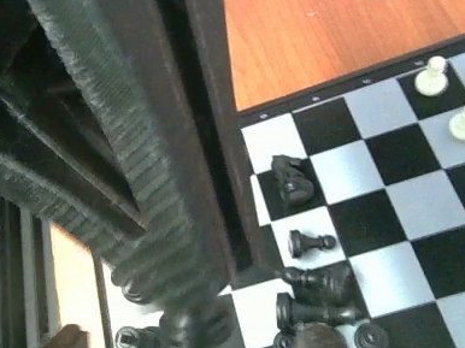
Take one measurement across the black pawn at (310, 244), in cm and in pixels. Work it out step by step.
True size ≈ 2.5 cm
Edge pixels: (289, 244), (336, 244)
Apparent size = 336 - 289 = 47 px
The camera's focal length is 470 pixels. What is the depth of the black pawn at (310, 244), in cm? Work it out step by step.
Depth = focal length · true size / apparent size = 470 · 2.5 / 47 = 25.0 cm
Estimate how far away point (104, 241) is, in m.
0.087
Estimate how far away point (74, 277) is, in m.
0.300
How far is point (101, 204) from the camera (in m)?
0.087
